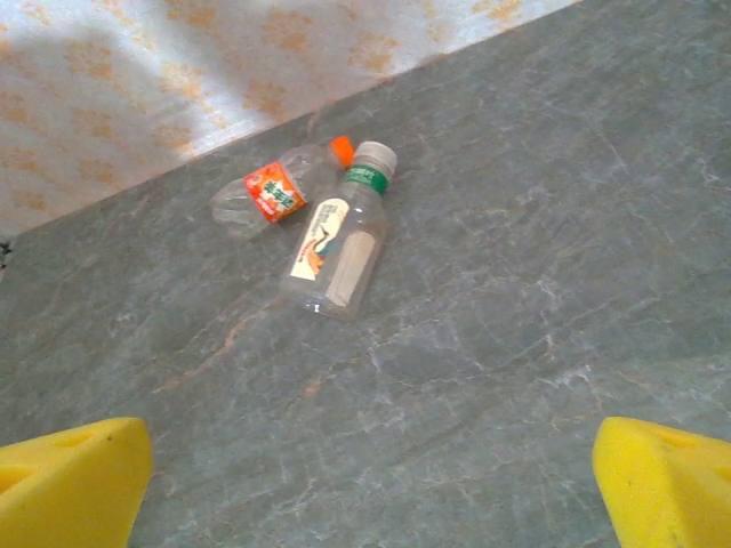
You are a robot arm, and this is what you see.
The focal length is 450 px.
(1) So which is further, pixel 56,401 or pixel 626,51?
Solution: Pixel 56,401 is further.
(2) Estimate the distance between the camera and the pale cap at 377,158. (Unit: cm)
Solution: Approximately 40.7 centimeters.
(3) Give me the depth of the orange cap at 343,151. (Unit: cm)
Solution: 45.2 centimeters, roughly.
(4) What is the true 3D distance from the pale cap at 377,158 to the orange cap at 343,151 (cm)?
Solution: About 5.9 centimeters apart.
(5) I want to know how far pixel 224,491 is from the camera. (Unit: cm)
Solution: Close to 37.2 centimeters.
(6) depth check: pixel 243,504 beyond pixel 291,53? (yes/no)
Solution: no
(7) What's the z-distance of pixel 324,359 from the camera (cm)?
Solution: Looks like 38.9 centimeters.
(8) How far back from the lens is pixel 327,64 (cm)?
Solution: Estimated at 50.3 centimeters.
